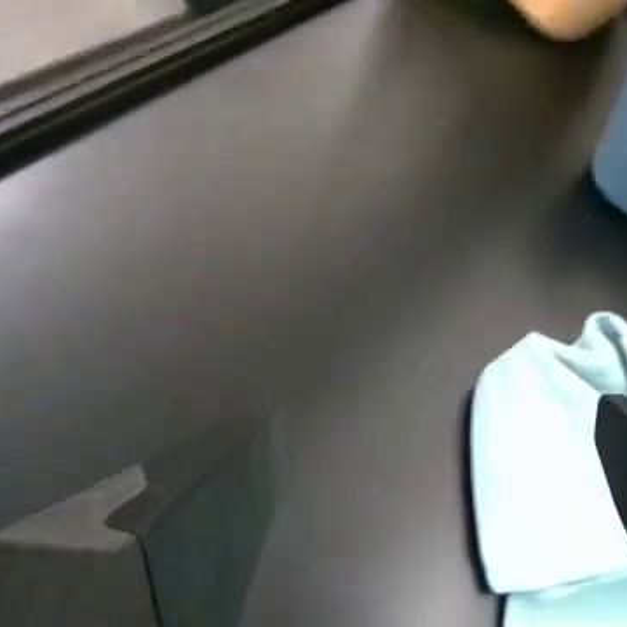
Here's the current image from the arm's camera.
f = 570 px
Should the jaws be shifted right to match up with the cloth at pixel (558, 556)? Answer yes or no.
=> Yes.
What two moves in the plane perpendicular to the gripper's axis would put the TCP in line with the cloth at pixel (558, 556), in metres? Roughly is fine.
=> Right 0.07 metres / down 0.15 metres.
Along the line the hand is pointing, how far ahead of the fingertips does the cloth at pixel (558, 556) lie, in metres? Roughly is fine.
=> 0.12 metres.
